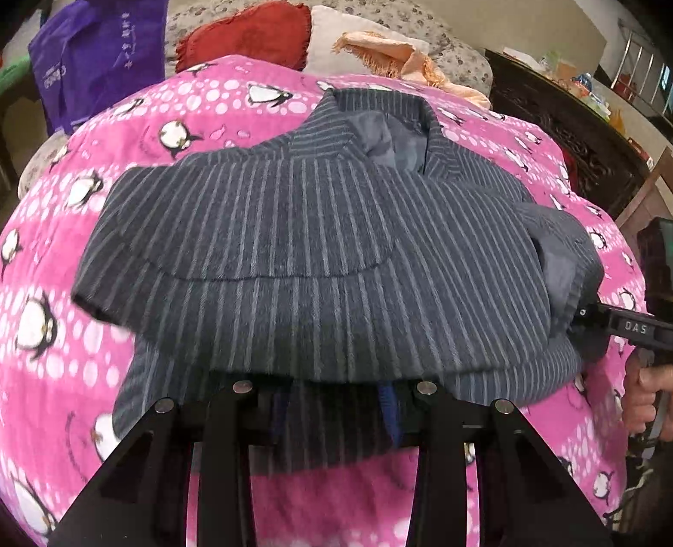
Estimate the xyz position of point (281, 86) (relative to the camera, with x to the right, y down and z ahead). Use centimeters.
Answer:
(-6.7, -22.8, 25.9)

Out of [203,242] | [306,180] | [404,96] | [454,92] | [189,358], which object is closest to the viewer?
[189,358]

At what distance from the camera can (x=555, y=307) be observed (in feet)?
0.441

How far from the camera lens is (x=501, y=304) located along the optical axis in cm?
12.0

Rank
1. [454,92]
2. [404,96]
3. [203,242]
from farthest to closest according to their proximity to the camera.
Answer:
1. [454,92]
2. [404,96]
3. [203,242]

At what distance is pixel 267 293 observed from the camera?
4.19 inches

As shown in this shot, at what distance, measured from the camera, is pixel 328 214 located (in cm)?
13.6

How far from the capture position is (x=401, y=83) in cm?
42.6

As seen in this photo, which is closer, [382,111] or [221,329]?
[221,329]

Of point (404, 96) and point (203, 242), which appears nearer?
point (203, 242)

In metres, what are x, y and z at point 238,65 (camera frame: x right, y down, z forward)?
(-0.130, -0.279, 0.254)

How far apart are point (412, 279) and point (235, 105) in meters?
0.260

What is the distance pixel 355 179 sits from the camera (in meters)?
0.156

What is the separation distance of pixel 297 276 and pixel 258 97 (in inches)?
9.51

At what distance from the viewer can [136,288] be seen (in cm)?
9.6

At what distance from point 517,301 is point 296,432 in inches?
5.23

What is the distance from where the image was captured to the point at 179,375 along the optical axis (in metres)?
0.096

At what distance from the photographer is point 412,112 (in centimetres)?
25.5

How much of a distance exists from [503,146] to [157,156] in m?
0.494

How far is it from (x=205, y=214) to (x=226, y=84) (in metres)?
0.230

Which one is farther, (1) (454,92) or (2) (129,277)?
(1) (454,92)

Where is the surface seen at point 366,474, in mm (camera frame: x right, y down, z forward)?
(16, 106, 110)

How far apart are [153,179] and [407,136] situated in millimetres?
245
